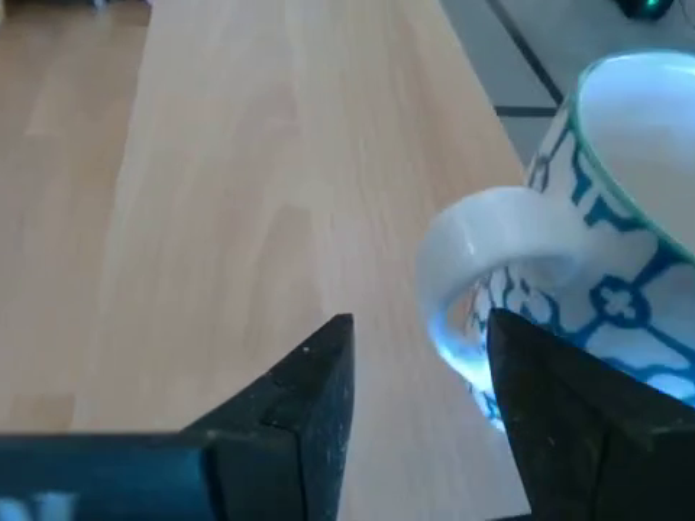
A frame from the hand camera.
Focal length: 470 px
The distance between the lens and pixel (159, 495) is 3.9 cm.
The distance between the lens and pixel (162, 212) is 20.3 cm.
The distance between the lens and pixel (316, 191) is 22.2 cm.
